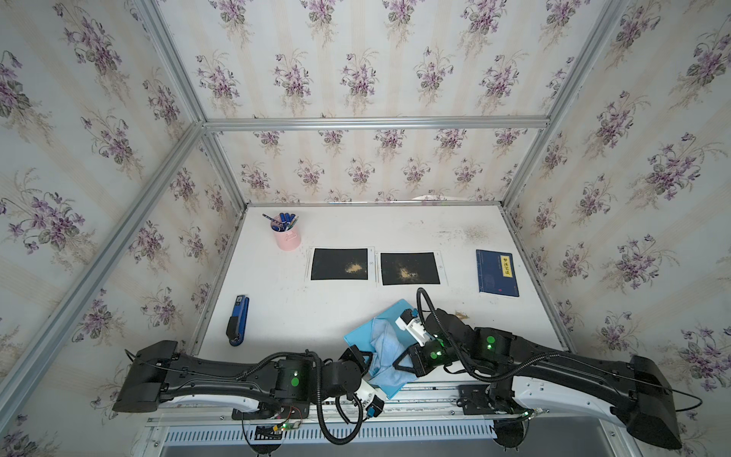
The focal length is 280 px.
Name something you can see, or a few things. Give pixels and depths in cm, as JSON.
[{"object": "small green circuit board", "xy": [285, 426], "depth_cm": 71.2}, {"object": "dark blue book", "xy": [497, 275], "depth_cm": 100.3}, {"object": "pink pen cup", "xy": [289, 239], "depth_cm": 101.9}]
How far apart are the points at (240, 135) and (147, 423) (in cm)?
90.8
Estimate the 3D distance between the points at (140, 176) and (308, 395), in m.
0.69
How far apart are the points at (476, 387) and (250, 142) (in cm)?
110.2
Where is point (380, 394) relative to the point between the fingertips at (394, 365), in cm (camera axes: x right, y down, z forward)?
-3.9, 3.7, -6.2
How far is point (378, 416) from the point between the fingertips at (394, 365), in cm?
12.2
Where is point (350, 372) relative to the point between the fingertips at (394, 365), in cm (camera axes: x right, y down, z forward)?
-10.1, -6.2, -15.8
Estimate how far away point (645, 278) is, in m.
0.68
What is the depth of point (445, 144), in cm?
108.2
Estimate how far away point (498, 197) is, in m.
1.27
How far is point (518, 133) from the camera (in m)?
1.03
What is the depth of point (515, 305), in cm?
93.9
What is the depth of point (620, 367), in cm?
45.7
